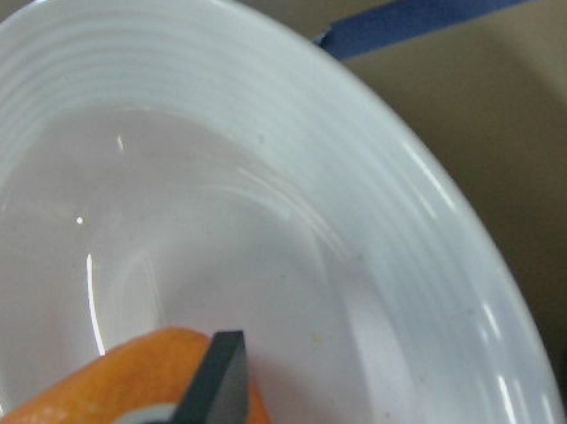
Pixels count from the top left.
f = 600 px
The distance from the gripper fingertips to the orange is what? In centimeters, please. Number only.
6.5

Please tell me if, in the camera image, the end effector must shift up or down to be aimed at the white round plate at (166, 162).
up

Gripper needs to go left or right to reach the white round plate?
left

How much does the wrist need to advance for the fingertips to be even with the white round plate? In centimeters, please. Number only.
1.3

